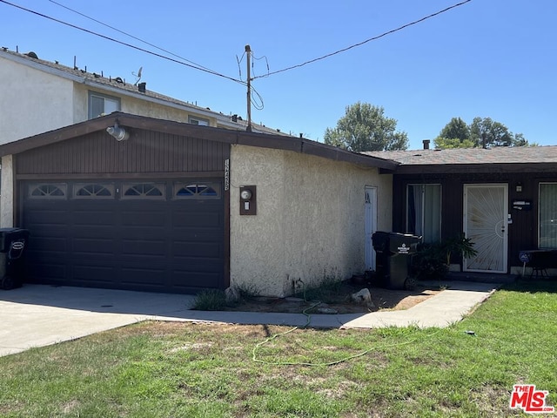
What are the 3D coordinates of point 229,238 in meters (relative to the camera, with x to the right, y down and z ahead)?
(-0.87, 0.52, 9.73)

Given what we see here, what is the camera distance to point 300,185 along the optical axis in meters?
9.82

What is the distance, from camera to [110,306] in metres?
9.00

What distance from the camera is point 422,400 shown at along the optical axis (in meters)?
4.48

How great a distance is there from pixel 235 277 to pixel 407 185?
6.28 metres

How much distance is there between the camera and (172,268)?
10.4 m

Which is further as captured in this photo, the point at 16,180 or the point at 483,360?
the point at 16,180

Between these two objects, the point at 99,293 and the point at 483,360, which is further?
the point at 99,293

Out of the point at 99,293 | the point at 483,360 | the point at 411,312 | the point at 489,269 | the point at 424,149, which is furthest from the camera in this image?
the point at 424,149

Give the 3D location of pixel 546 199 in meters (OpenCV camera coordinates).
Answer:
(6.28, -0.21, 12.85)

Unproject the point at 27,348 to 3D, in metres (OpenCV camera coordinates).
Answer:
(-2.81, 1.56, 6.15)

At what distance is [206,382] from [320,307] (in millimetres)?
3903

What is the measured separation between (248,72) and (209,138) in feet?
19.6

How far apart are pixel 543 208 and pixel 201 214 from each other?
8.10m

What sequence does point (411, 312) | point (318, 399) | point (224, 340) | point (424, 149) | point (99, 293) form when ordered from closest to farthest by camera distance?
1. point (318, 399)
2. point (224, 340)
3. point (411, 312)
4. point (99, 293)
5. point (424, 149)

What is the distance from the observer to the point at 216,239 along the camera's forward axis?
32.7ft

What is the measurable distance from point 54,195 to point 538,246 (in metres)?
10.9

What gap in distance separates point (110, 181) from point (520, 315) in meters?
7.77

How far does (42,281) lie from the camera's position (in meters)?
11.7

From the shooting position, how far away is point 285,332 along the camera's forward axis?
6.84 m

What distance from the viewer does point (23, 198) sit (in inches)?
466

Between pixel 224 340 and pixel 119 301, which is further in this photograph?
pixel 119 301

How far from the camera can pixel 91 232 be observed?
440 inches
